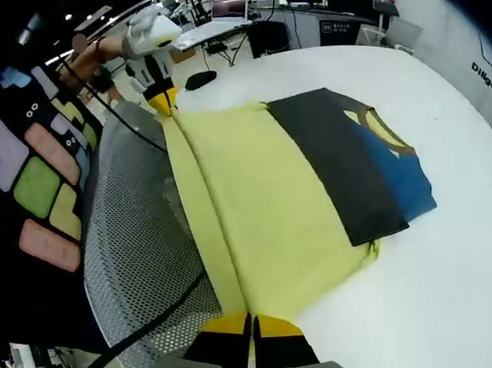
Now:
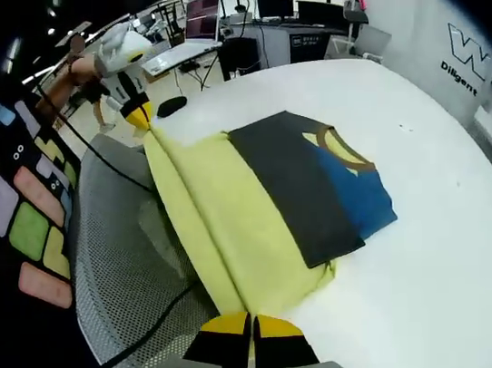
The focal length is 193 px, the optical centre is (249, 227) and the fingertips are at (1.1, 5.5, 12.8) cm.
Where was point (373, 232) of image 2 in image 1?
[415, 216]
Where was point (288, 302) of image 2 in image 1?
[330, 282]
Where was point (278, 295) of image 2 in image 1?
[308, 280]
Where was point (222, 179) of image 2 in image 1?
[259, 147]
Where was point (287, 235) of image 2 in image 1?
[330, 208]
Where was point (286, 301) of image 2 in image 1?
[326, 282]
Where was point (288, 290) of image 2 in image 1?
[328, 270]
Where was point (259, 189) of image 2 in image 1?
[300, 160]
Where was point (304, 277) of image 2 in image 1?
[349, 255]
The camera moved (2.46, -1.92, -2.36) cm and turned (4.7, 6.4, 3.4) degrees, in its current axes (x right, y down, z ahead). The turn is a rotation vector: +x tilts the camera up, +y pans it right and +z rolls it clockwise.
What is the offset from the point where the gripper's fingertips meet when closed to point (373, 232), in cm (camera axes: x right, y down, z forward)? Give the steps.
Match in image 1: (415, 216)
Lens distortion: too large to triangulate
Depth by eye ≈ 25.6 cm
Right of the camera ≈ 19.4 cm
Down from the camera ≈ 0.9 cm
From the fingertips = (right, down, depth) - fingertips = (19.4, 0.9, 25.6) - (1.1, 5.5, 12.8) = (18.3, -4.6, 12.8) cm
Between the fingers? no
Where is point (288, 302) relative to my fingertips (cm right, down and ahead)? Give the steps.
Match in image 1: (330, 282)
Lens distortion: too large to triangulate
Depth by eye ≈ 23.2 cm
Right of the camera ≈ 5.0 cm
Down from the camera ≈ 9.7 cm
From the fingertips = (right, down, depth) - fingertips = (5.0, 9.7, 23.2) - (1.1, 5.5, 12.8) = (3.9, 4.2, 10.4) cm
Between the fingers? no
